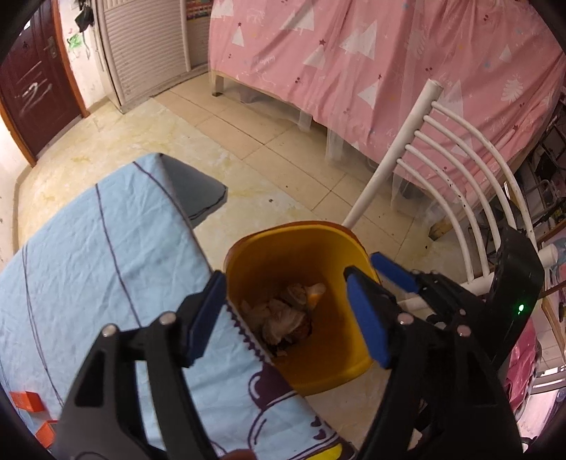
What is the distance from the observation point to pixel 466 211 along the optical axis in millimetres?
282

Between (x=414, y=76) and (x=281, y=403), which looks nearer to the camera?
(x=281, y=403)

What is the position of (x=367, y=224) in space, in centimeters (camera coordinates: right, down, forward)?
(43.2, 0.8, 111.3)

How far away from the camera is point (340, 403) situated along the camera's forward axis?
65.9 centimetres

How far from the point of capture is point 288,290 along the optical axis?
17.64 inches

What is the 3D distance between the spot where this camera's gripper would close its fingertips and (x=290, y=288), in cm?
33.4

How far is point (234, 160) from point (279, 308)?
0.995 meters

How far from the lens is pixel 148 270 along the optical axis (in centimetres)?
15.1

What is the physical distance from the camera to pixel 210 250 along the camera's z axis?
37.28 inches

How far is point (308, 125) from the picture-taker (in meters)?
1.182

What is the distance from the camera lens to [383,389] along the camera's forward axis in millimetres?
695

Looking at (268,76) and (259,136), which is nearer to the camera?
(268,76)

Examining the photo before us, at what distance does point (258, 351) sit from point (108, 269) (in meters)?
0.148

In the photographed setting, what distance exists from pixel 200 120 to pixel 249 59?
56.0 cm

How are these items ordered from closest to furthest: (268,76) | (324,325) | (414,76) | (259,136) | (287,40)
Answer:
(324,325) → (414,76) → (287,40) → (268,76) → (259,136)

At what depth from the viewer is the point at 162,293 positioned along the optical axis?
14.5 centimetres

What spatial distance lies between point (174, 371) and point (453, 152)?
1.174 meters

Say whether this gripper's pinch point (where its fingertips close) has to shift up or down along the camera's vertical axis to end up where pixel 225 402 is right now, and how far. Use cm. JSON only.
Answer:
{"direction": "down", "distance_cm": 9.3}

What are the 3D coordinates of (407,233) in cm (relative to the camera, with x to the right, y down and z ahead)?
(69.7, 5.6, 112.2)

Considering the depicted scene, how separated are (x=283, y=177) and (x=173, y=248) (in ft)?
3.499

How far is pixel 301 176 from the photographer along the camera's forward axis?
1.209m

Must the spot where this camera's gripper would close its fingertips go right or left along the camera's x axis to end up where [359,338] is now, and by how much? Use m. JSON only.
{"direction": "right", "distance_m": 0.116}

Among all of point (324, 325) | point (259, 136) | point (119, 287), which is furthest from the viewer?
point (259, 136)

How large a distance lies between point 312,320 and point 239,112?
1.487m

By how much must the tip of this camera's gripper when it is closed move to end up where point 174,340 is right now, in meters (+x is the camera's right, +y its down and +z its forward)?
(-0.042, 0.009, -0.065)

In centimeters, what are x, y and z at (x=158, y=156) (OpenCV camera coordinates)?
(-14.8, -7.7, 21.2)

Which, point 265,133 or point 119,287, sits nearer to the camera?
point 119,287
